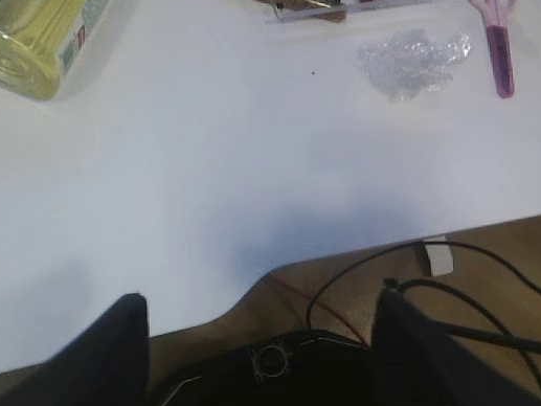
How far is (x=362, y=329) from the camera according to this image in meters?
1.10

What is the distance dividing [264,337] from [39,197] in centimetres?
77.8

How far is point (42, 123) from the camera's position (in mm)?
314

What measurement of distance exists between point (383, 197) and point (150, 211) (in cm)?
16.7

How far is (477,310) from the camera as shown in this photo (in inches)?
49.35

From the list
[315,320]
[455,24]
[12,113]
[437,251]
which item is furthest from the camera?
[437,251]

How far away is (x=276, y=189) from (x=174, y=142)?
0.08 meters

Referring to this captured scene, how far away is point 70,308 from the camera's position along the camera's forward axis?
0.29 metres

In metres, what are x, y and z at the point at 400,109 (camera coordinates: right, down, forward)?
(0.101, -0.073, 0.403)

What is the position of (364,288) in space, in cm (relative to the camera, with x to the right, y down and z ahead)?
(20.4, 18.5, 113.3)

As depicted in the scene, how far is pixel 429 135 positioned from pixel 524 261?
1.07 metres

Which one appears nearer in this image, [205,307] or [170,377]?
[205,307]

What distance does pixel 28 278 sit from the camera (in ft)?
0.95

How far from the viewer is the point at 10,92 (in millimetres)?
313

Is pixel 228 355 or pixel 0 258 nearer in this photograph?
pixel 0 258

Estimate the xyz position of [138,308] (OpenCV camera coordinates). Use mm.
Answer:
(-28, 22, 107)

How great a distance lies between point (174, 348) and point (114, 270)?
2.333 feet

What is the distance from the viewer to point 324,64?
39.3cm

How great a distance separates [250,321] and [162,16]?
2.488 ft

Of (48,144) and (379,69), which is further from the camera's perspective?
(379,69)

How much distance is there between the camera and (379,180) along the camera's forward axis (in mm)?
379

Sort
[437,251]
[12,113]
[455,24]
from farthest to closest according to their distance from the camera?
[437,251], [455,24], [12,113]

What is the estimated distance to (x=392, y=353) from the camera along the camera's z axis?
106 millimetres
